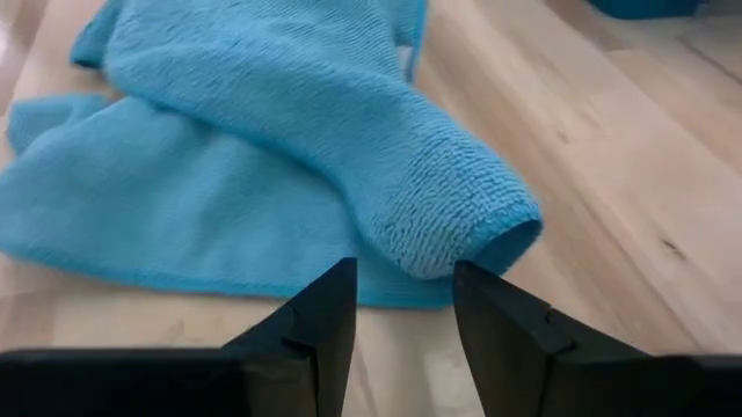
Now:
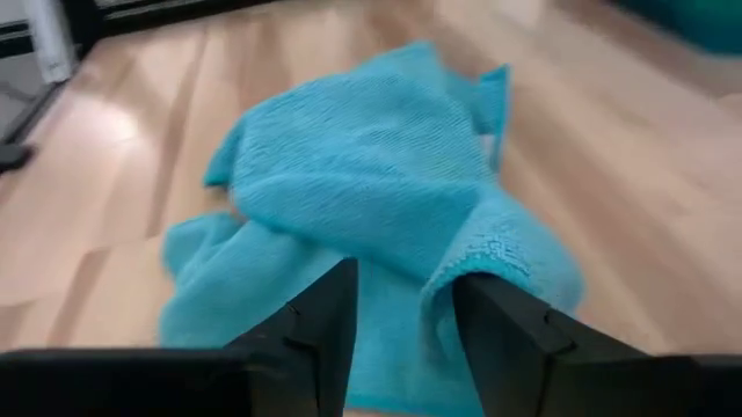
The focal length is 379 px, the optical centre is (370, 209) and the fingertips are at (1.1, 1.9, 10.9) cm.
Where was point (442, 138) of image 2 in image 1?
[358, 40]
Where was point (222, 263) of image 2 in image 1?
[84, 136]
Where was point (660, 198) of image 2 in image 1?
[554, 126]
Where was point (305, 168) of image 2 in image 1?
[202, 44]
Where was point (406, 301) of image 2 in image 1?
[307, 197]
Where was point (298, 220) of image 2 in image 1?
[189, 96]
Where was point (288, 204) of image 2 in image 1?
[174, 75]
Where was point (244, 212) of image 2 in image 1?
[119, 86]
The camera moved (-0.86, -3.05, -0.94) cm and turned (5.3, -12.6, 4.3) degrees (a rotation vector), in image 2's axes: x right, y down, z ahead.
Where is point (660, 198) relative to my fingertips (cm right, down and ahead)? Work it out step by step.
In image 1: (554, 126)
Lens distortion: small
With the camera's turn undone = (554, 126) rotated by (-5.3, 12.6, -4.3) degrees = (659, 134)
Shift in y = 134 - 198 = -64 px
Pixels from centre = 134 - 209 = -75 px
Depth = (focal length · move down - pixels from centre · move ahead) / shift = (379 · (-3.05) - (-75) · (-0.94)) / (-64) = (-1155.95 - 70.5) / (-64) = -1226.45 / (-64) = 19.2 cm
Right of the camera ≈ 14.9 cm
Down from the camera ≈ -0.6 cm
From the fingertips = (right, down, depth) - fingertips = (14.9, -0.6, 19.2) - (1.1, 1.9, 10.9) = (13.8, -2.5, 8.3) cm
Between the fingers? no
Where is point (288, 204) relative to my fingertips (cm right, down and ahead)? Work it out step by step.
In image 1: (174, 75)
Lens distortion: small
With the camera's turn undone = (174, 75) rotated by (-5.3, 12.6, -4.3) degrees = (267, 133)
Shift in y = 133 - 204 = -71 px
Pixels from centre = 133 - 209 = -76 px
Depth = (focal length · move down - pixels from centre · move ahead) / shift = (379 · (-3.05) - (-76) · (-0.94)) / (-71) = (-1155.95 - 71.44) / (-71) = -1227.39 / (-71) = 17.3 cm
Right of the camera = (x - centre x) · depth / focal length = (288 - 370) · 17.3 / 379 = -3.7 cm
Down from the camera = (y - centre y) · depth / focal length = (204 - 209) · 17.3 / 379 = -0.2 cm
From the fingertips = (right, down, depth) - fingertips = (-3.7, -0.2, 17.3) - (1.1, 1.9, 10.9) = (-4.8, -2.1, 6.4) cm
Between the fingers? no
